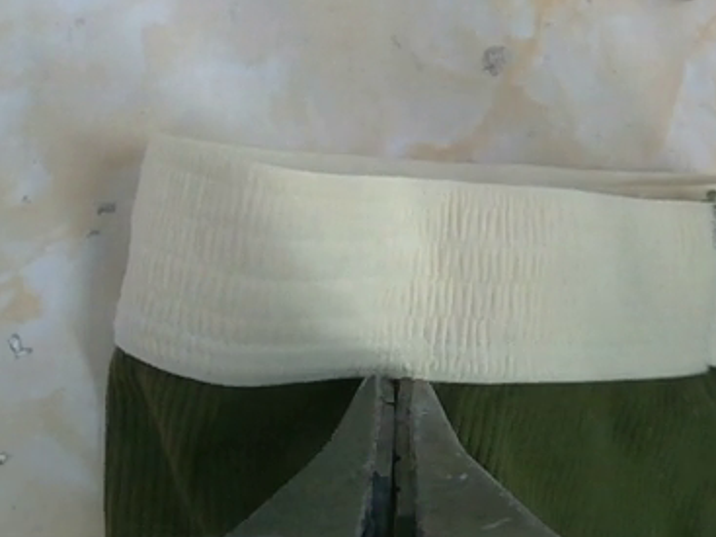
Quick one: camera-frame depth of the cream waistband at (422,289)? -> 0.148 m, roughly.
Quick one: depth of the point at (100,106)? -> 0.156 m, roughly.
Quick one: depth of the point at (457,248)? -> 0.149 m, roughly.
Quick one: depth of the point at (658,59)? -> 0.202 m, roughly.
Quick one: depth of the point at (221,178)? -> 0.145 m, roughly.
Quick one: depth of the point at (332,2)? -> 0.174 m, roughly.
